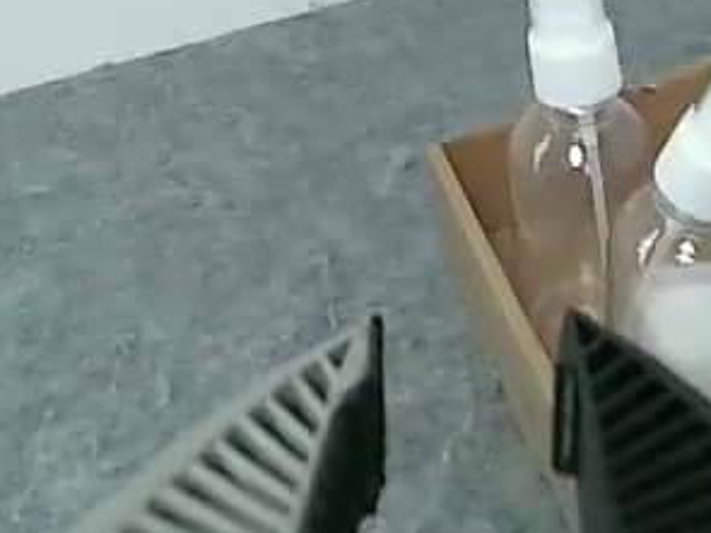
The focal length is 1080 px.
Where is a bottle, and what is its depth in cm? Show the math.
Location: (579, 143)
Endpoints: (509, 147), (647, 147)
Span in pixels = 647 − 509 = 138 px
Physical span ≈ 3.6 cm
Distance from the camera = focal length × physical span ÷ span in pixels = 1080 × 3.6 ÷ 138 = 28.2 cm
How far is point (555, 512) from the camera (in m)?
0.295
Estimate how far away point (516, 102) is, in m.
0.405
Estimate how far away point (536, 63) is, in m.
0.266
